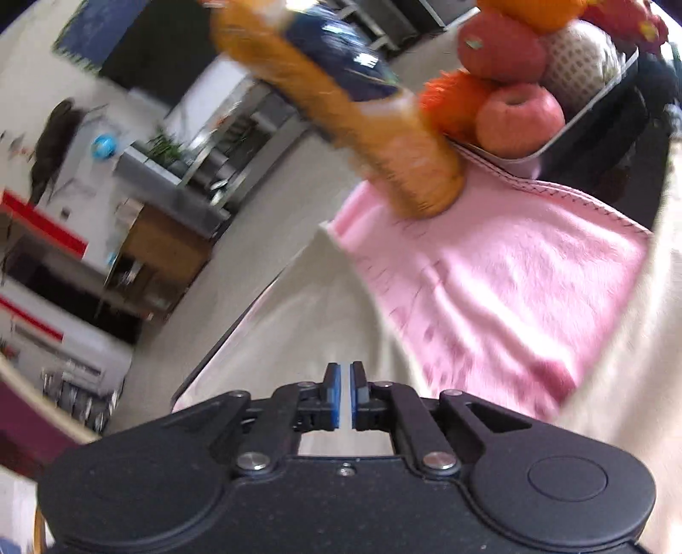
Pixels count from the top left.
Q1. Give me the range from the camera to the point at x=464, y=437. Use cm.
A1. 6.9 centimetres, roughly.

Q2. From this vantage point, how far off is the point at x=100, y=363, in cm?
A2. Looks like 273.0 centimetres.

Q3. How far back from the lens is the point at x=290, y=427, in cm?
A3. Close to 7.1 centimetres.

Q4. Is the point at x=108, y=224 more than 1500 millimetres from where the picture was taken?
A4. yes

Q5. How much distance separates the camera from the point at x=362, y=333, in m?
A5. Close to 0.265 metres.

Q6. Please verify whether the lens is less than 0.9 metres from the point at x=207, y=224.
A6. no

